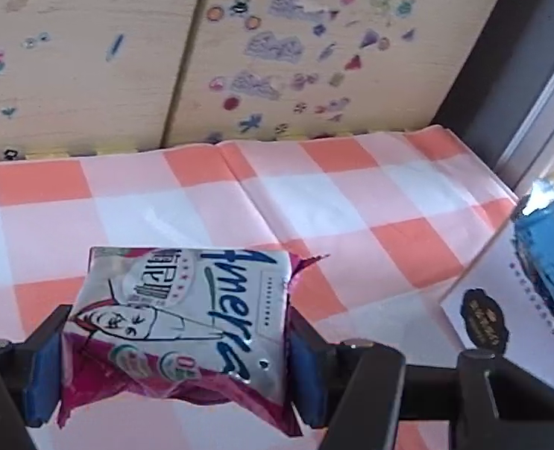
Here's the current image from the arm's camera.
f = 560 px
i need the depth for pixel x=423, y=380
100 mm
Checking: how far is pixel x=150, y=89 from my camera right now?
322 mm
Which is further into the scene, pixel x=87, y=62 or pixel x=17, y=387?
Pixel x=87, y=62
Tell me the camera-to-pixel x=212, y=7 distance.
298 mm
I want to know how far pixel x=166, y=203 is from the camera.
315 mm
